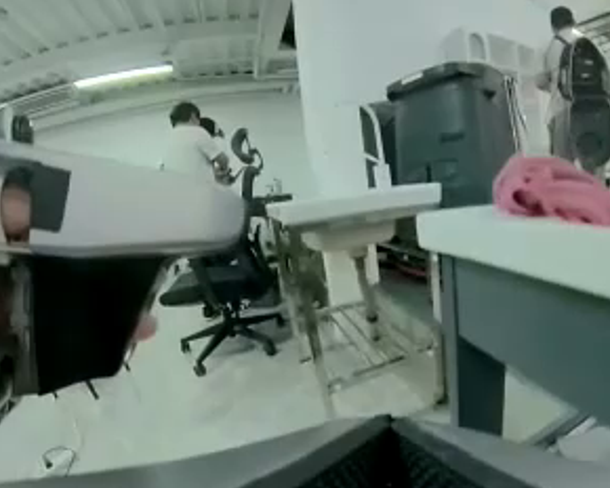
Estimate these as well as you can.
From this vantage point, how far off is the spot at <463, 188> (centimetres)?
123.7 centimetres from the camera.

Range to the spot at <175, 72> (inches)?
The camera is 163.3 inches from the spot at <175, 72>.

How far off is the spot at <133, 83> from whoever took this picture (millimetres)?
The spot at <133, 83> sits about 4098 millimetres away.

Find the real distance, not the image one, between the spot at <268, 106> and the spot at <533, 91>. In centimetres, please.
Just about 354.1 centimetres.

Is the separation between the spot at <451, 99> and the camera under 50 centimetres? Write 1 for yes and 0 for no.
0

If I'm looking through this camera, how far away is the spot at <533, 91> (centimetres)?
Depth: 242.5 centimetres.

